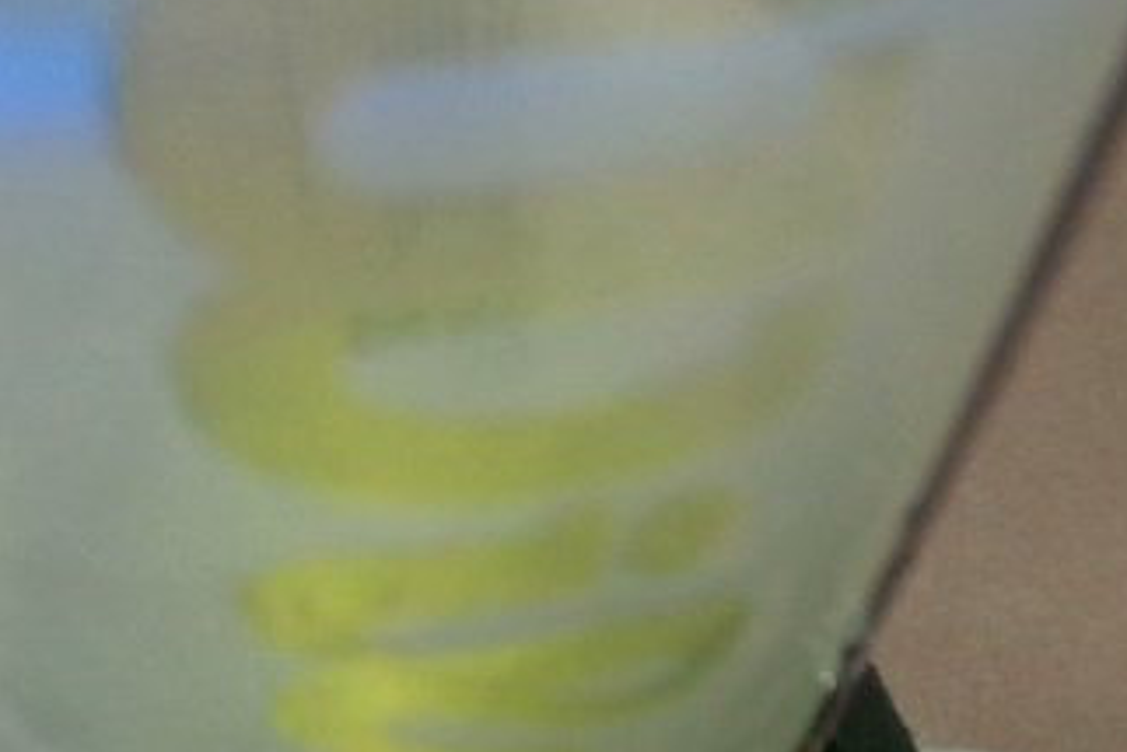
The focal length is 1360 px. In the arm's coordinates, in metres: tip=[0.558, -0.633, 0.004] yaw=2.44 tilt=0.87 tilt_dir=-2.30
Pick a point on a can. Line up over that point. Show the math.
Can: at (537, 208)
Spot straight below the gripper: (426, 695)
Gap right in the image ~ 0.010 m
Gap up in the image ~ -0.019 m, after correcting for the viewing angle (in raw pixels, the point is above the landing spot)
Image right, in the arm's axes = (cos(yaw), sin(yaw)) = (cos(2.44), sin(2.44)) = (-0.764, 0.645)
Image up, in the arm's axes = (-sin(yaw), cos(yaw)) = (-0.645, -0.764)
Move = gap right * image right + gap up * image up = 0.010 * (-0.764, 0.645) + (-0.019) * (-0.645, -0.764) = (0.005, 0.021) m
Goal = tip + move = (0.558, -0.633) + (0.005, 0.021) = (0.563, -0.612) m
Length of the move = sqrt(0.005**2 + 0.021**2) = 0.022 m
Lined up already (within 0.02 m)? 0.022 >= 0.02, so no
